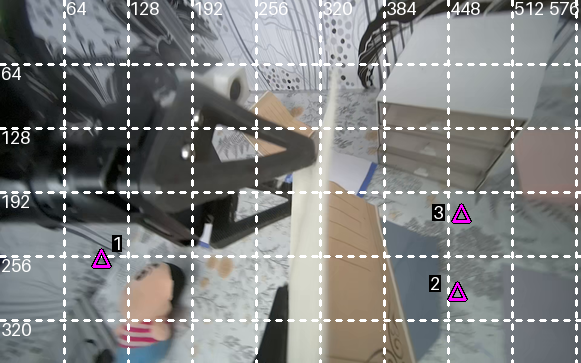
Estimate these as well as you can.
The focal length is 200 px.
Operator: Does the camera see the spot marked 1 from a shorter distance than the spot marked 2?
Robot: no
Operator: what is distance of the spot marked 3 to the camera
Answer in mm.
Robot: 310 mm
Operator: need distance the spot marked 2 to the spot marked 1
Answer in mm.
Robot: 842 mm
